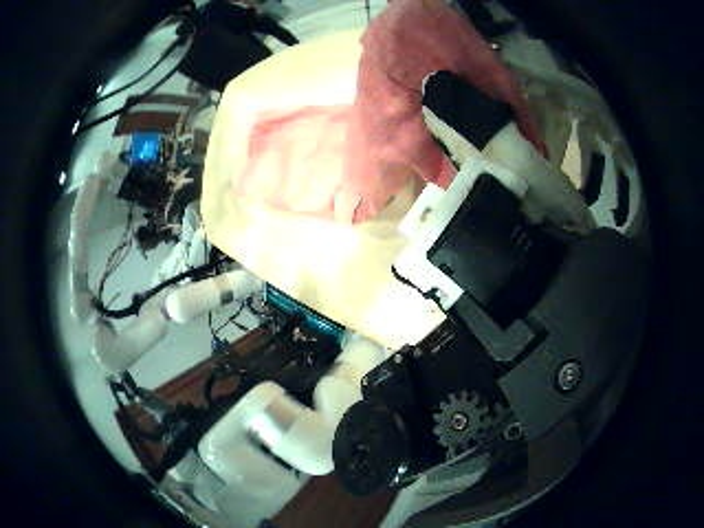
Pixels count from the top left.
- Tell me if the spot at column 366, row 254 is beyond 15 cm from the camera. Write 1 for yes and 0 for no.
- 1
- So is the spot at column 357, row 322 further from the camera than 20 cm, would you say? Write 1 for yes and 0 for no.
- 1
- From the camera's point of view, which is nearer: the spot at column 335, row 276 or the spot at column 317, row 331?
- The spot at column 335, row 276.
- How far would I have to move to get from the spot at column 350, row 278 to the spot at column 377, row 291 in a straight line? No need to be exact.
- 6 cm.
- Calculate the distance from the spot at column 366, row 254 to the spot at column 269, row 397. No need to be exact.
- 30 cm.
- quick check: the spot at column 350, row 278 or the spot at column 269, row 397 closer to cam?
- The spot at column 269, row 397.
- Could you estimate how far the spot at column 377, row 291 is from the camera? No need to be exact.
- 32 cm.
